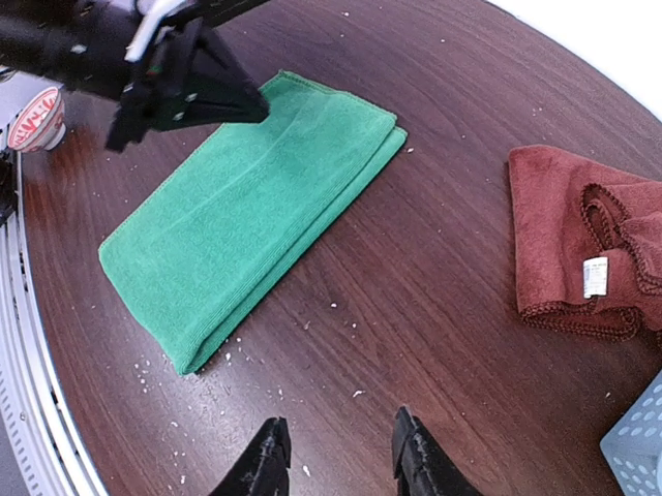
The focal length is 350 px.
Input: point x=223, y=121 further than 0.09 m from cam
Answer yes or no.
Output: Yes.
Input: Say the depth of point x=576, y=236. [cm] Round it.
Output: ~23 cm.
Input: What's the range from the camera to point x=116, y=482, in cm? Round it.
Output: ~22 cm.
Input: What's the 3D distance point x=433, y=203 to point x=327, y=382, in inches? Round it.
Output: ~6 in.
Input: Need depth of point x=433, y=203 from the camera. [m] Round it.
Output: ~0.28 m.
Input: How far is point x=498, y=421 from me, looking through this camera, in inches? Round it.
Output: ~8 in.
